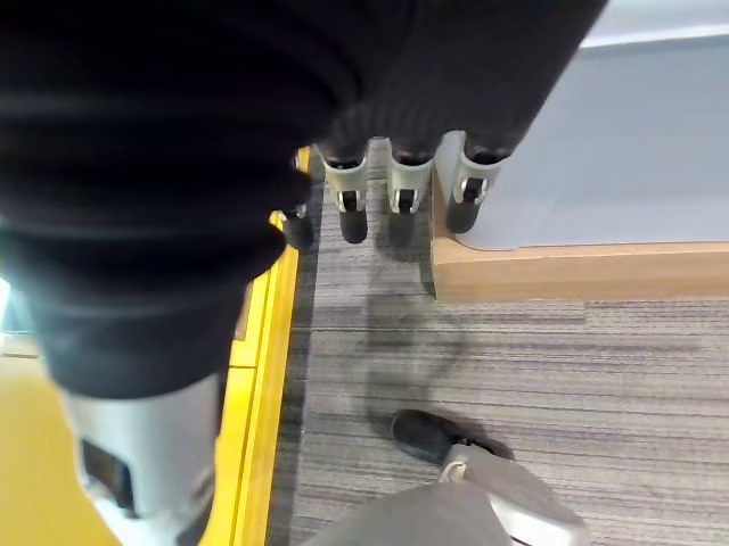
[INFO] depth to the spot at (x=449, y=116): 9.0 centimetres
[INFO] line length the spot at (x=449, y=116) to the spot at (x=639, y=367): 65.0 centimetres
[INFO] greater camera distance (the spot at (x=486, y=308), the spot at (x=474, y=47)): The spot at (x=486, y=308)
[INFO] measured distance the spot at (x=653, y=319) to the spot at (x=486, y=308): 24.0 centimetres
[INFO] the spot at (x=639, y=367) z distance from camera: 55.5 centimetres
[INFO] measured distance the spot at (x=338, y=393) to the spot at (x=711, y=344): 58.1 centimetres
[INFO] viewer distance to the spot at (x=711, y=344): 53.9 centimetres
